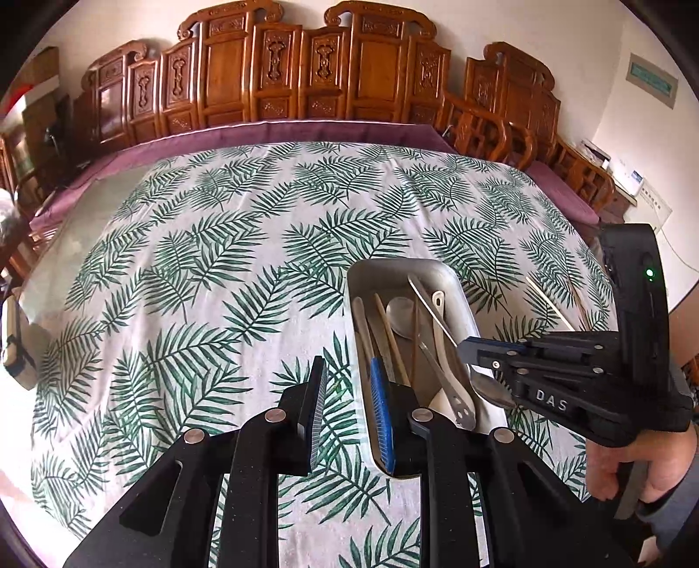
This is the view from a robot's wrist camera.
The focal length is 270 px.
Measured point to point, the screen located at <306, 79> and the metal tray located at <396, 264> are 45in apart.
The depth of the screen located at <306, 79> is 35in.
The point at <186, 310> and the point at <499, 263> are 18in apart.
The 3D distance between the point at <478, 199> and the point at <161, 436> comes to 25in.
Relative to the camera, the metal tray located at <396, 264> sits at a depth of 11in.
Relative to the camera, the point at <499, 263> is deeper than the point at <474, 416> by 7in.
